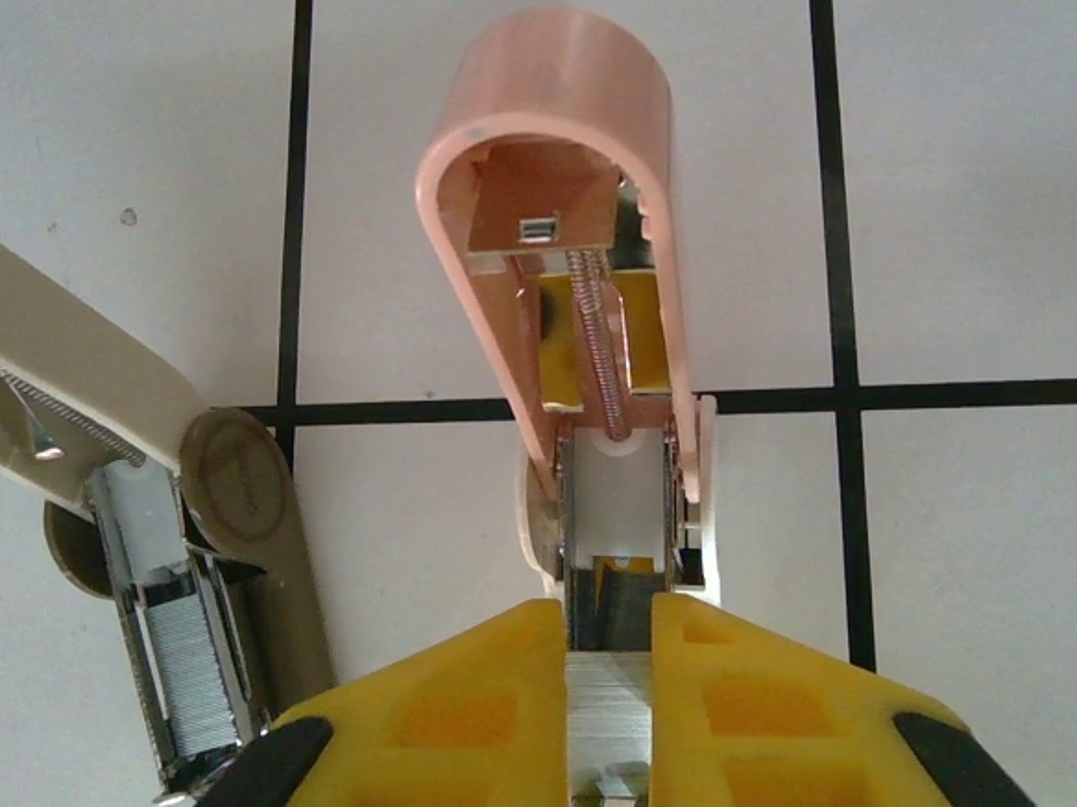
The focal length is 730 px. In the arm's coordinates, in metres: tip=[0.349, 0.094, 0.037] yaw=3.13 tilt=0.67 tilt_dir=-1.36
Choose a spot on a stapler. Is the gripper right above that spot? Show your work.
Stapler: pixel (575, 198)
Where the gripper would land: (608, 639)
Gap right in the image: about 0.005 m (as if seen from straight overhead; perspective puts the point's pixel left of the landing spot)
Gap up in the image: about 0.042 m
Image right, in the arm's axes = (cos(yaw), sin(yaw)) = (cos(3.13), sin(3.13)) = (-1.000, 0.012)
Image up, in the arm's axes = (-sin(yaw), cos(yaw)) = (-0.012, -1.000)
Move = gap right * image right + gap up * image up = 0.005 * (-1.000, 0.012) + 0.042 * (-0.012, -1.000) = (-0.006, -0.042) m
New position = tip + move = (0.349, 0.094) + (-0.006, -0.042) = (0.343, 0.052) m
Distance to move = sqrt((-0.006)^2 + (-0.042)^2) = 0.042 m
Lined up (within 0.02 m)? 0.042 >= 0.02, so no
